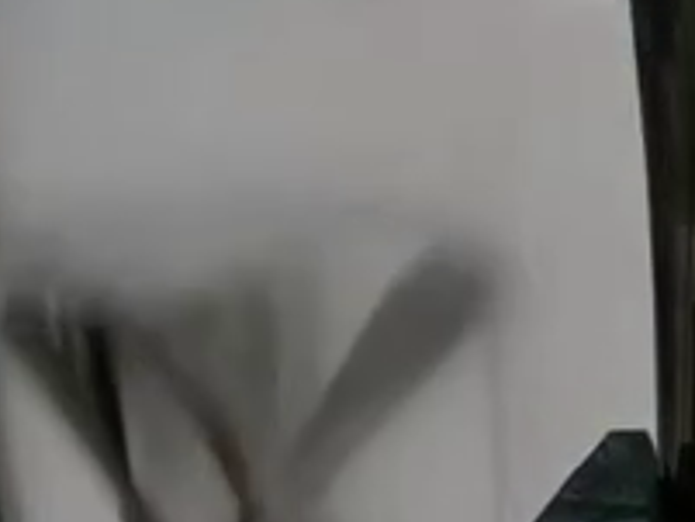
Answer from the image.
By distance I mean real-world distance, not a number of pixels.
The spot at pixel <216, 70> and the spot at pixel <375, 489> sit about 10.5 centimeters from each other.
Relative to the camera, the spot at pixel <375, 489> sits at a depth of 27.3 centimeters.
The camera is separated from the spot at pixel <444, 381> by 25.9 centimeters.
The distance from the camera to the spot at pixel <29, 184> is 30.4 centimeters.
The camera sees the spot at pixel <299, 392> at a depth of 27.7 centimeters.
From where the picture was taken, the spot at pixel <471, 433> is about 25.9 centimeters away.
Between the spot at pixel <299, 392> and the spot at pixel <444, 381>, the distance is 3.8 centimeters.
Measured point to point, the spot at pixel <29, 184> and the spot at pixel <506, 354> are 13.2 centimeters apart.
